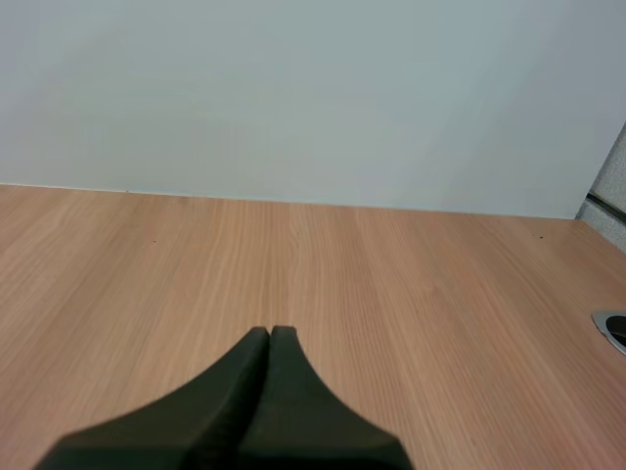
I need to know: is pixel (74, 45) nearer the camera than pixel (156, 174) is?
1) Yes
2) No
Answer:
1) Yes
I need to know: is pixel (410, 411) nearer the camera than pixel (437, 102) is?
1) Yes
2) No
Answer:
1) Yes
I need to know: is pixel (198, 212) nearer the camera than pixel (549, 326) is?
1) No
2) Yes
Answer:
1) No
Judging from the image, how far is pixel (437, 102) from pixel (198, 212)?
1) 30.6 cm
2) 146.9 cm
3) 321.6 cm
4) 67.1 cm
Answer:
1) 30.6 cm
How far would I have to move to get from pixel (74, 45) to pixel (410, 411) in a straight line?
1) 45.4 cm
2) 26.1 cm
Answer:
1) 45.4 cm
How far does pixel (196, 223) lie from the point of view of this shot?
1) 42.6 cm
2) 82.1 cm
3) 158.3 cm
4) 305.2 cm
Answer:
1) 42.6 cm
